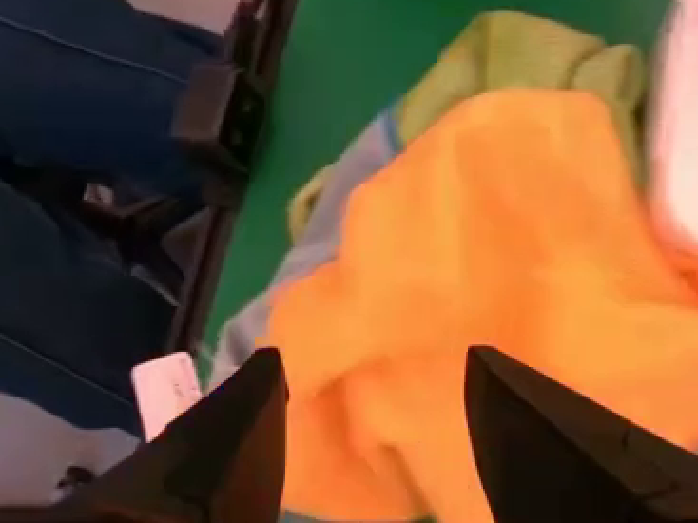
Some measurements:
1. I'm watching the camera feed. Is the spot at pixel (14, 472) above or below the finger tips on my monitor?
In the picture, the spot at pixel (14, 472) is below the finger tips.
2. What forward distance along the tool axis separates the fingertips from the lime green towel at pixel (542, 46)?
22.5 cm.
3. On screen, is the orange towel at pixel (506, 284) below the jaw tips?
No.
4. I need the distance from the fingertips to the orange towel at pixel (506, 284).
roughly 14.4 cm
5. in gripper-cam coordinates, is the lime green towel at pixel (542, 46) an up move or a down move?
Shift up, then it points at the lime green towel at pixel (542, 46).
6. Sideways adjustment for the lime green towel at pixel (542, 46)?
Probably 9.8 cm right.
